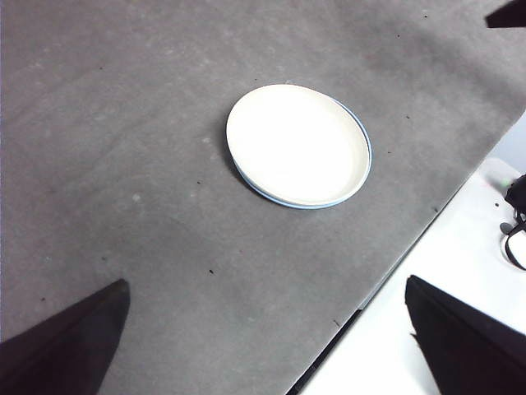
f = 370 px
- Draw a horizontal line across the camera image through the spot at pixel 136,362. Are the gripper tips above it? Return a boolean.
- True.
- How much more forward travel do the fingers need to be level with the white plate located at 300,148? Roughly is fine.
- 42 cm.
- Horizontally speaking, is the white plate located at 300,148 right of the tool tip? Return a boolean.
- True
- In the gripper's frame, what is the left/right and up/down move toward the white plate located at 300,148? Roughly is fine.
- Right 4 cm and down 5 cm.
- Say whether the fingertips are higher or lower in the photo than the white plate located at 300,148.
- Lower.
